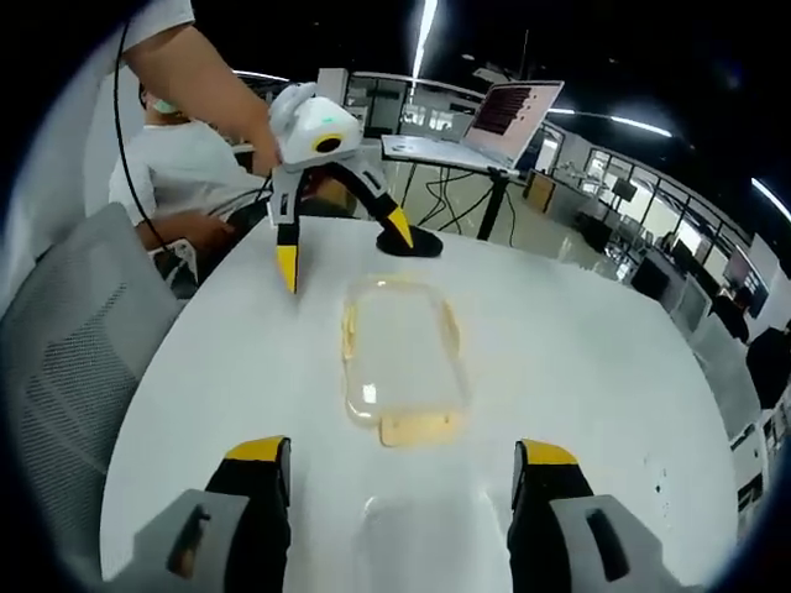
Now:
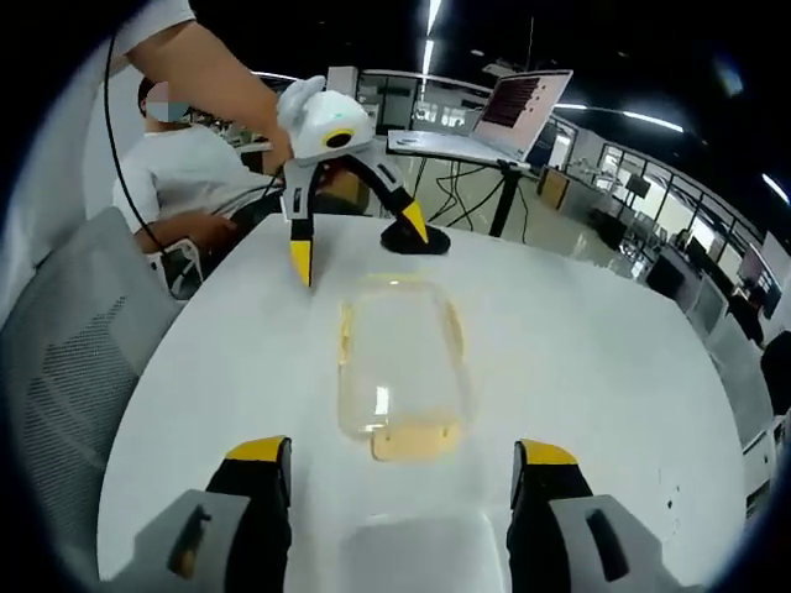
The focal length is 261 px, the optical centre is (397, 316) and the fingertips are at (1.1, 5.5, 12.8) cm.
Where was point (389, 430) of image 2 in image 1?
[396, 418]
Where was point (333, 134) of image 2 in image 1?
[322, 138]
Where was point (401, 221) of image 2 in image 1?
[387, 226]
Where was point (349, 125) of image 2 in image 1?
[338, 130]
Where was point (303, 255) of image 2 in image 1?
[289, 260]
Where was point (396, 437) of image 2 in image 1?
[402, 424]
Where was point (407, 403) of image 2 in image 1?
[407, 395]
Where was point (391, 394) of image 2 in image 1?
[380, 391]
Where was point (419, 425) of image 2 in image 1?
[422, 414]
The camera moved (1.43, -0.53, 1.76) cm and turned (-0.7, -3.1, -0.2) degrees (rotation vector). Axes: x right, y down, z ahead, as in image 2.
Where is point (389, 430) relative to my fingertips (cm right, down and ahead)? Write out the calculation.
In image 1: (396, 418)
Lens distortion: small
Corrected for the turn = (396, 418) rotated by (0.7, 3.1, 0.2) degrees = (410, 414)
Disparity in x = 410 - 389 = 21 px
Pixels from centre = 410 - 397 = 13 px
Depth = (focal length × move right - pixels from centre × move ahead) / disparity = (261 × 1.43 - 13 × 1.76) / 21 = (373.23 - 22.88) / 21 = 350.35 / 21 = 16.7 cm
Right of the camera ≈ -0.5 cm
Down from the camera ≈ 7.8 cm
From the fingertips = (right, down, depth) - fingertips = (-0.5, 7.8, 16.7) - (1.1, 5.5, 12.8) = (-1.6, 2.3, 3.9) cm
If I closed now, would that point be between the fingertips? no
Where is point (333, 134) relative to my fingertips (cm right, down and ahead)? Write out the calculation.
In image 1: (322, 138)
Lens distortion: too large to triangulate
Estimated depth ≈ 17.7 cm
Right of the camera ≈ -5.5 cm
Down from the camera ≈ -15.6 cm
From the fingertips = (right, down, depth) - fingertips = (-5.5, -15.6, 17.7) - (1.1, 5.5, 12.8) = (-6.6, -21.1, 4.9) cm
If I closed now, would that point be between the fingertips? no
